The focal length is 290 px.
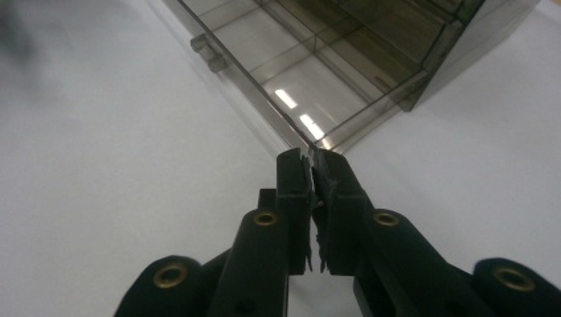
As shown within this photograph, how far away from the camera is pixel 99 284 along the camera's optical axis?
15.0 centimetres

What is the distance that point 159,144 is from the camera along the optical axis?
189 millimetres

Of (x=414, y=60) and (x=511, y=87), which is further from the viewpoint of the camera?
(x=511, y=87)

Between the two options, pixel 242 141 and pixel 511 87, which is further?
pixel 511 87

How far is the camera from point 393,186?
17.6 cm

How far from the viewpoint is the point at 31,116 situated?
0.652 feet

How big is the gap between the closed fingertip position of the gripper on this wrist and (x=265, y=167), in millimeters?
72

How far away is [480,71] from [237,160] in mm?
198

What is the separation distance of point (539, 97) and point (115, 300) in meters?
0.306

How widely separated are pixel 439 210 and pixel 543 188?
69 millimetres

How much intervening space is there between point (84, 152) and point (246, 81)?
11.6cm

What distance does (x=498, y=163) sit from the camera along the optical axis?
0.606 ft

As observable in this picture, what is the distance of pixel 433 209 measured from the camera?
0.558ft

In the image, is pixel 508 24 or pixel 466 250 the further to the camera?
pixel 508 24

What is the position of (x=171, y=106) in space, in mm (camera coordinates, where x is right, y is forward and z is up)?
(-77, 203, 37)

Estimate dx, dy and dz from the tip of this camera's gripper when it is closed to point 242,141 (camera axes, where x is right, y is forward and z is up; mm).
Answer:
(-33, 78, 17)

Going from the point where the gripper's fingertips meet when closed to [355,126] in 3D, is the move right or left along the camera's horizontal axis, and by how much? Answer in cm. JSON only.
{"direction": "right", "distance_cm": 3.8}

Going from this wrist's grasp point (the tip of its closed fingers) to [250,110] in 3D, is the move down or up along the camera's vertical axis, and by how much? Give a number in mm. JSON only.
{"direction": "up", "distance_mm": 40}

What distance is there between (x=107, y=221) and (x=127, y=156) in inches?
1.67

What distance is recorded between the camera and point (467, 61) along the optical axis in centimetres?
20.1

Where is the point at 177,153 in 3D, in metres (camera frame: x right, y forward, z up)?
(-0.066, 0.186, 0.003)

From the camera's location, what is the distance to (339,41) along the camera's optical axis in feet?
0.758

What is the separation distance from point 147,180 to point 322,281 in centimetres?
11.9

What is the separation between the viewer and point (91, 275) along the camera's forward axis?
0.499ft

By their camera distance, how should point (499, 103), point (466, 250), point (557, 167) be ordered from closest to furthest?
point (466, 250) < point (557, 167) < point (499, 103)

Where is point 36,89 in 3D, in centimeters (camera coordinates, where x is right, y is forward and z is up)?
(-17.9, 21.0, 5.1)

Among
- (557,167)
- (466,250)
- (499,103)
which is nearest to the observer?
(466,250)
